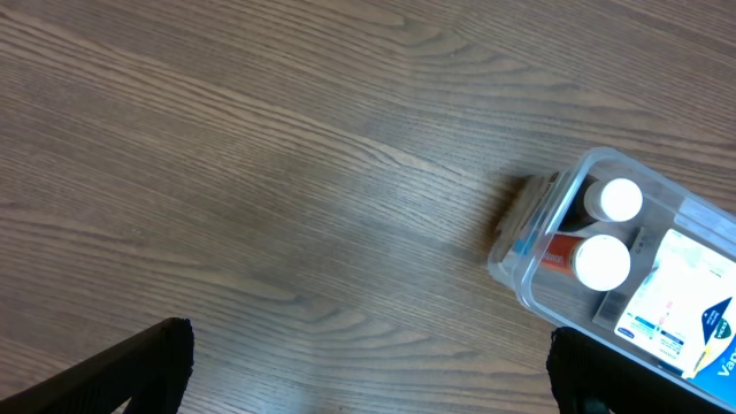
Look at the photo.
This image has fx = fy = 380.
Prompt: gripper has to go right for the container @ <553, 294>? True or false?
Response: True

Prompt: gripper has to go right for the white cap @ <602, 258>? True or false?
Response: True

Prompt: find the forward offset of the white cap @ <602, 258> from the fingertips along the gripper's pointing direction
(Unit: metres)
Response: Around 0.117 metres forward.

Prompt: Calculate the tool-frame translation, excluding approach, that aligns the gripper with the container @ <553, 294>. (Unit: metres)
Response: You'd move 0.182 metres right and 0.167 metres down.

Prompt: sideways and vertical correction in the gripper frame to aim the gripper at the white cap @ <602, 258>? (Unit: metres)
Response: Move 0.141 metres right and 0.053 metres down.

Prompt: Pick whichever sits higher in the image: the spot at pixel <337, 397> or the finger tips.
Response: In the image, the finger tips appear higher than the spot at pixel <337, 397>.

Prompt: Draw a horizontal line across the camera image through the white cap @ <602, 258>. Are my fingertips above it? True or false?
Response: False.

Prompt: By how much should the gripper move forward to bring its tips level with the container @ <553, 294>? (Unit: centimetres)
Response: Still 22.2 centimetres.

